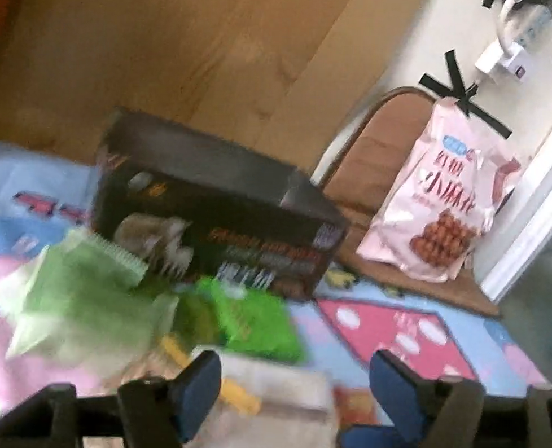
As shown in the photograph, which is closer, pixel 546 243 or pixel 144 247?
pixel 144 247

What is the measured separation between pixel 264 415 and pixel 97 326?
0.333 ft

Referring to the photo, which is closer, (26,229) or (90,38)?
(26,229)

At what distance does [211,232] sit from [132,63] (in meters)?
0.231

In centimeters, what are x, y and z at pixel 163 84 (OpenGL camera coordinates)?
(-12.0, 15.0, -42.2)

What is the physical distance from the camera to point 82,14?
34.8 centimetres

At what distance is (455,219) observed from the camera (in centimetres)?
51.5

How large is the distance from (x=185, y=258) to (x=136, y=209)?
0.053 m

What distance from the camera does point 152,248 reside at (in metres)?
0.278

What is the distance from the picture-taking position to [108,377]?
0.654 ft

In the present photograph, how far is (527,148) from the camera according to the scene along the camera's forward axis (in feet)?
2.166

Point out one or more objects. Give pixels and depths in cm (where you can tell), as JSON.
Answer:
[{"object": "bright green packet", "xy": [252, 320], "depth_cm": 27.9}, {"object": "pale clear-wrapped snack packet", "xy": [286, 410]}, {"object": "wooden board", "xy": [190, 4], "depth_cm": 37.7}, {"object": "black snack box", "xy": [207, 207], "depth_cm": 27.8}, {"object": "pink snack bag", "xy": [444, 207], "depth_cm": 50.5}]

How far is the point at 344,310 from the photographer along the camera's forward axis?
0.390 m

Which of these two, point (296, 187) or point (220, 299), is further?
point (296, 187)

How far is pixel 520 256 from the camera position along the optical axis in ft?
2.192

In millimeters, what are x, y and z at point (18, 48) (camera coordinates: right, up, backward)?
(-260, 182, -340)

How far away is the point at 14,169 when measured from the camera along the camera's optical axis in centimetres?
31.9

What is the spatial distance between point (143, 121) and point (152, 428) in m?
0.316
